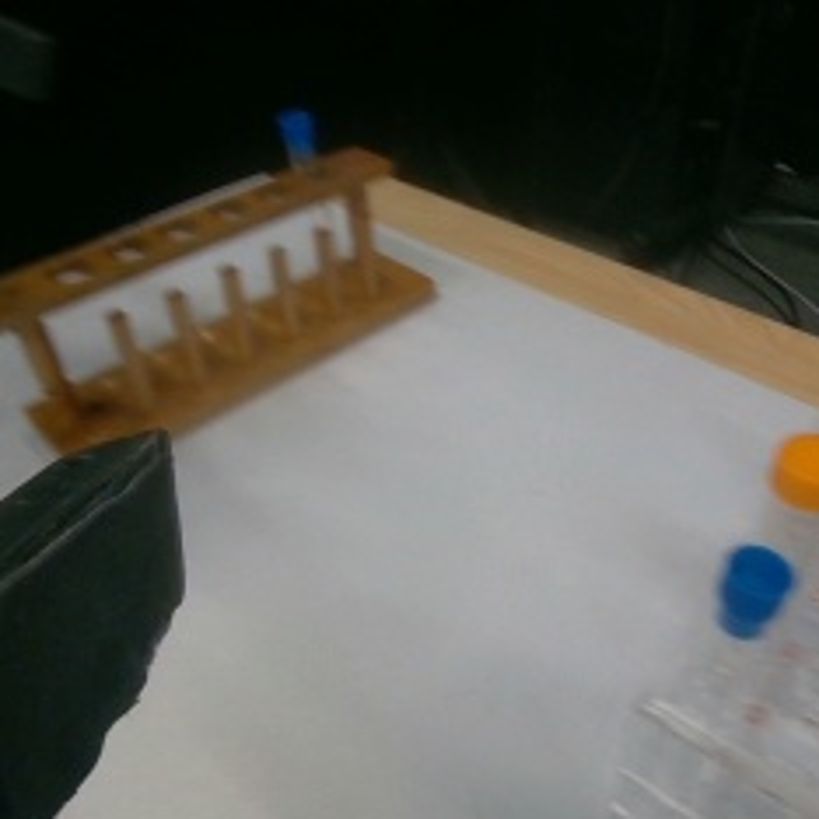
Query: For a person standing where the camera is and facing the same way, which hand, right or left, is farther from the wooden tube rack at x=169, y=383?
Result: right
Query: Would the wooden tube rack at x=169, y=383 fit inside a box that only just holds the blue cap at x=757, y=579?
Result: no
Query: Suppose a drawer is sized exactly for the blue cap at x=757, y=579. Could the wooden tube rack at x=169, y=383 go in it?
Result: no
Query: Which side should I shove the blue cap at x=757, y=579 from, right or left, so it slides out of the frame across the more distant side edge?
Result: right
